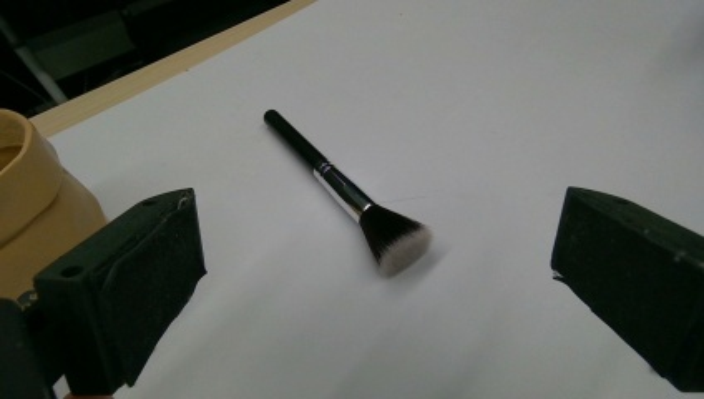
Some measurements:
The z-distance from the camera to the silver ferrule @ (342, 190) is 0.185 m.
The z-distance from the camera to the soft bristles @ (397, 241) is 0.152 m.
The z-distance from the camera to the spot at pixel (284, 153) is 0.224 m.
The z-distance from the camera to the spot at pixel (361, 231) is 0.176 m.
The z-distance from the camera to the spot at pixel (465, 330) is 0.139 m.
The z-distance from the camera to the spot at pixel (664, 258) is 0.063 m.
